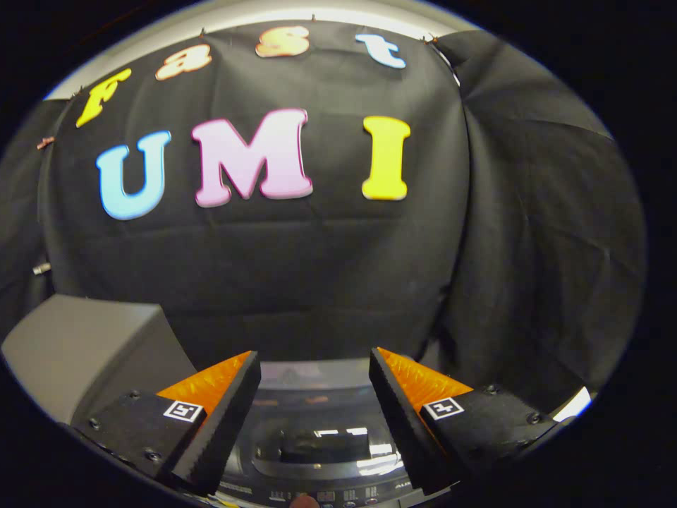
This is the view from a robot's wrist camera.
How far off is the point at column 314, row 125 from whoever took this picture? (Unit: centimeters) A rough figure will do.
Depth: 48 cm.
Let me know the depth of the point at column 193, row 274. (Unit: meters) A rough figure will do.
Looks like 0.56 m.
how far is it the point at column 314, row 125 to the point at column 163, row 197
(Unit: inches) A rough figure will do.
Best guess: 17 in.
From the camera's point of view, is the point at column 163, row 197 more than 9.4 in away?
Yes.
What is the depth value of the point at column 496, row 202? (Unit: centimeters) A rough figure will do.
Its depth is about 59 cm.
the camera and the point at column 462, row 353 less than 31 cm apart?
No.
